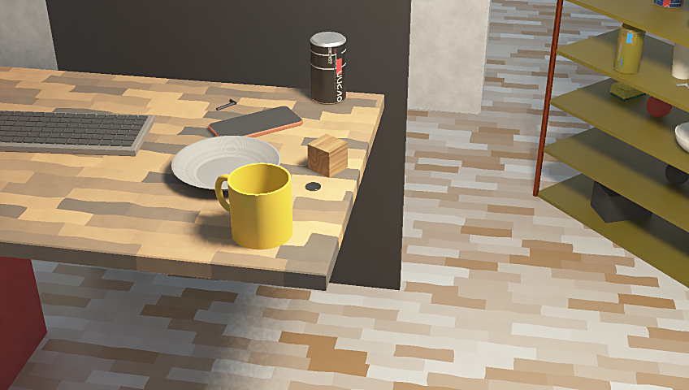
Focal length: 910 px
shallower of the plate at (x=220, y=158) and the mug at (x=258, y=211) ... mug
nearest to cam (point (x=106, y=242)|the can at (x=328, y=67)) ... point (x=106, y=242)
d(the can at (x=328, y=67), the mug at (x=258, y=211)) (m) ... 0.48
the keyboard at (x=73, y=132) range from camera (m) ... 1.58
